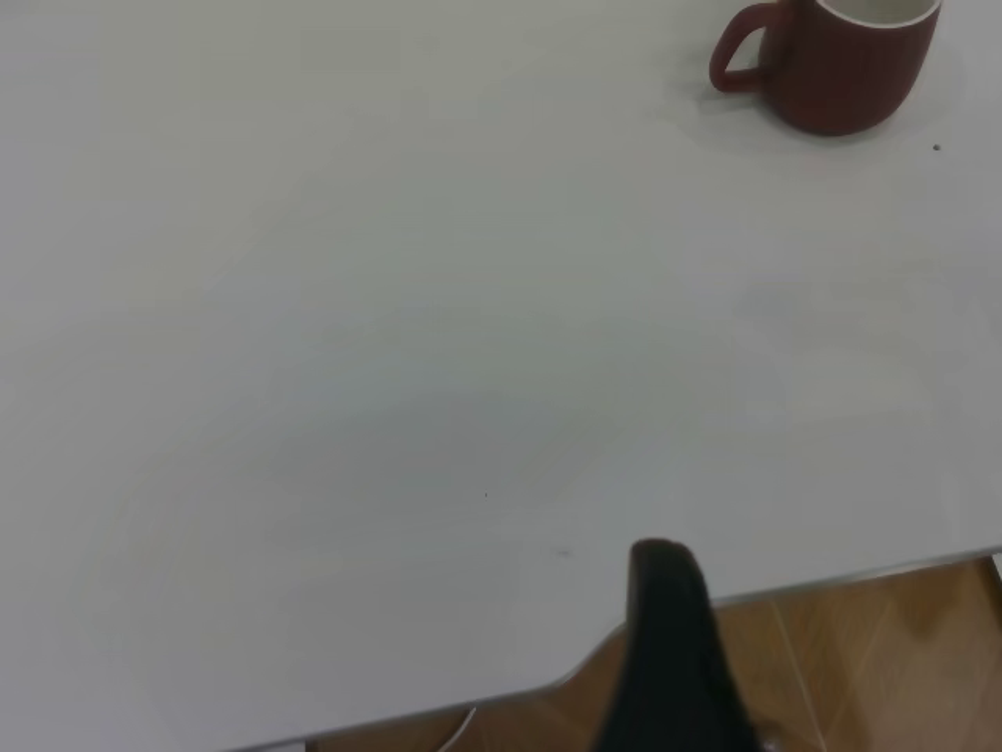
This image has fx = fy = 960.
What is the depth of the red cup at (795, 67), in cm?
53.7
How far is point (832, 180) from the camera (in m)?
0.578
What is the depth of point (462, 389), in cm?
52.0
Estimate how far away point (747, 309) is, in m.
0.541
